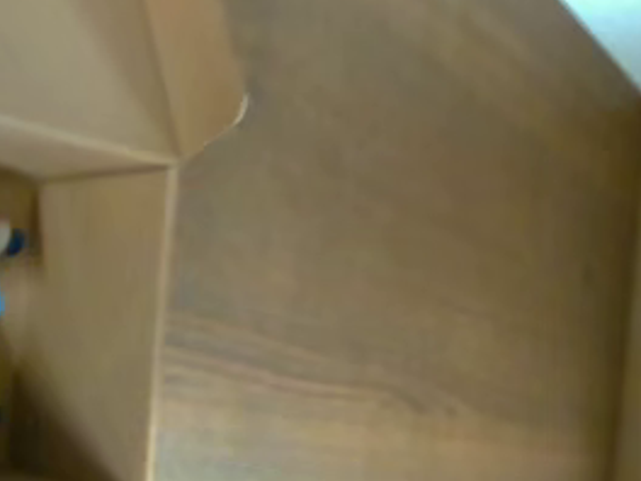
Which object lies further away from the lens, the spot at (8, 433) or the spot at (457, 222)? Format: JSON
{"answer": "spot at (457, 222)"}

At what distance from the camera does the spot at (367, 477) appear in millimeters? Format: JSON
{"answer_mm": 555}

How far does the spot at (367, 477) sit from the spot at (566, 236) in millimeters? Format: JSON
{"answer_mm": 366}

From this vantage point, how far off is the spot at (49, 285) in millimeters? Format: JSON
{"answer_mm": 352}

